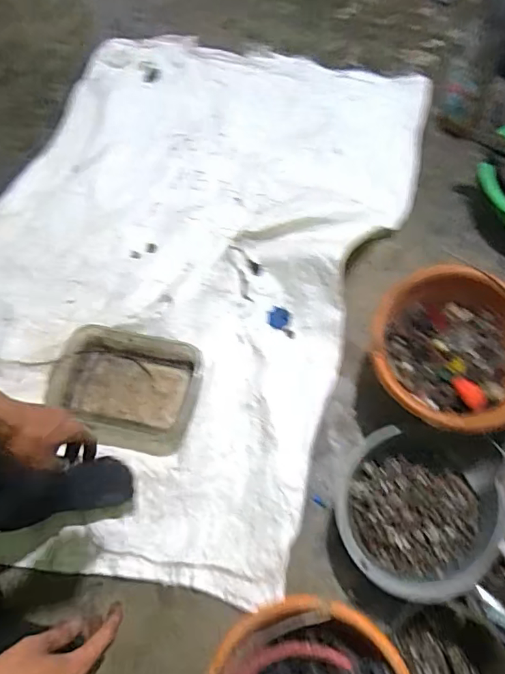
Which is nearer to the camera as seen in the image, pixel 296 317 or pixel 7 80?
pixel 296 317

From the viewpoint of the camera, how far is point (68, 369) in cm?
96.1

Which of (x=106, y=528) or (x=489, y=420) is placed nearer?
(x=489, y=420)

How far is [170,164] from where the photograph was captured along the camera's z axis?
113.1 cm

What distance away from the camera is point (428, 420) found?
684mm

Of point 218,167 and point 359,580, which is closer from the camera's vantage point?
point 359,580

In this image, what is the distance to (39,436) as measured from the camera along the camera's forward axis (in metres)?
0.503

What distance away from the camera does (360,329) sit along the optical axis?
88.8 centimetres

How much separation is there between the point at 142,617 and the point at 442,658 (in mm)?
440

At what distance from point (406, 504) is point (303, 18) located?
1197mm

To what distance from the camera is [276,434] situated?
0.856 metres

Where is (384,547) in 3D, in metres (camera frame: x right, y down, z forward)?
(0.199, 0.315, 0.728)

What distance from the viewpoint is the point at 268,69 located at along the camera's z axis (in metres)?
1.184

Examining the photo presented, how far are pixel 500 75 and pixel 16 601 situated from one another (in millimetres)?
1374

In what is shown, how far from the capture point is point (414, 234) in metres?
0.974

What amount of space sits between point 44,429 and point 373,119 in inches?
36.98

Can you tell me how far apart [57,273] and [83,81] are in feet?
1.632

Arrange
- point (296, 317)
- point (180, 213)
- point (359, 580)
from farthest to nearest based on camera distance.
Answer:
point (180, 213), point (296, 317), point (359, 580)

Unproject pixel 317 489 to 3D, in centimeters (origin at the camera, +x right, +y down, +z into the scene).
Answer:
(10.9, 25.0, 81.0)

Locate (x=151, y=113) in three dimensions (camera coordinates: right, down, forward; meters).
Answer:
(-0.222, -0.506, 1.168)

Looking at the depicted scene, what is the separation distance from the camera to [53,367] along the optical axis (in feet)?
3.201

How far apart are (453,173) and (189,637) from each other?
0.982 metres

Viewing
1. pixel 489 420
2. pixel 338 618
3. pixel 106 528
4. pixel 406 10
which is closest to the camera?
pixel 338 618
